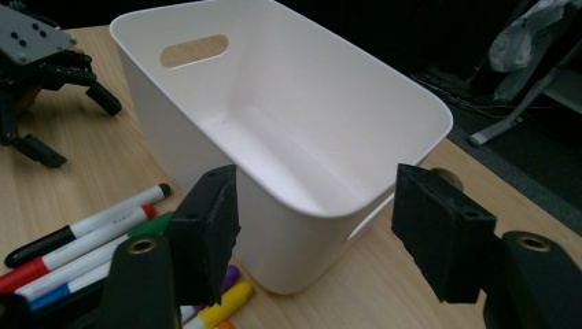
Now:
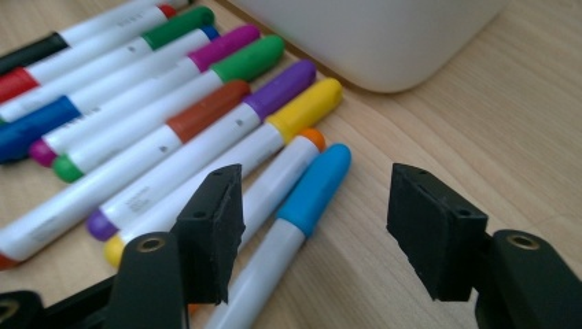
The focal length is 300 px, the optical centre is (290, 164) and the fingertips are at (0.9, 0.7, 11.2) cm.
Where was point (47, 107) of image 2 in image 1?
[52, 293]
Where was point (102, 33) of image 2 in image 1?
[100, 228]
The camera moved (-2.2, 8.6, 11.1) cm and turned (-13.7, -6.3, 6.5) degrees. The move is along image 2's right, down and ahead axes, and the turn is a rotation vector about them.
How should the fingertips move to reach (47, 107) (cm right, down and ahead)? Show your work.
In image 1: (52, 293)
Lens distortion: small
Without the rotation = (52, 293) rotated by (13.7, 6.3, -6.5) degrees = (126, 229)
Parallax in y = 229 - 107 = 122 px
Pixels from centre = 229 - 164 = 65 px
Depth = (focal length × move down - pixels from centre × move ahead) / parallax = (300 × 8.6 - 65 × 11.1) / 122 = (2580 - 721.5) / 122 = 1858.5 / 122 = 15.2 cm
Right of the camera ≈ -12.5 cm
Down from the camera ≈ -2.9 cm
From the fingertips = (right, down, depth) - fingertips = (-12.5, -2.9, 15.2) - (0.9, 0.7, 11.2) = (-13.4, -3.6, 4.0) cm
If I closed now, would that point be between the fingertips? no
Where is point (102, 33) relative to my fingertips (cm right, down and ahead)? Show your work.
In image 1: (100, 228)
Lens distortion: small
Without the rotation = (100, 228) rotated by (13.7, 6.3, -6.5) degrees = (152, 171)
Parallax in y = 171 - 33 = 138 px
Pixels from centre = 171 - 164 = 7 px
Depth = (focal length × move down - pixels from centre × move ahead) / parallax = (300 × 8.6 - 7 × 11.1) / 138 = (2580 - 77.7) / 138 = 2502.3 / 138 = 18.1 cm
Right of the camera ≈ -11.5 cm
Down from the camera ≈ -8.0 cm
From the fingertips = (right, down, depth) - fingertips = (-11.5, -8.0, 18.1) - (0.9, 0.7, 11.2) = (-12.4, -8.7, 6.9) cm
If I closed now, would that point be between the fingertips? no
